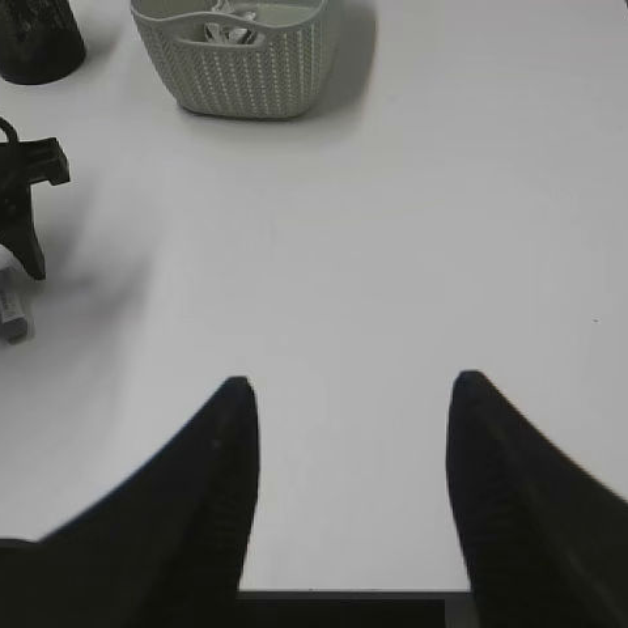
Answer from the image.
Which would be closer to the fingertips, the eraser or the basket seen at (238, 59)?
eraser

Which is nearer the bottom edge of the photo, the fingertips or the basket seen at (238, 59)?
the fingertips

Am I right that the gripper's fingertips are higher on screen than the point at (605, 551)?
yes

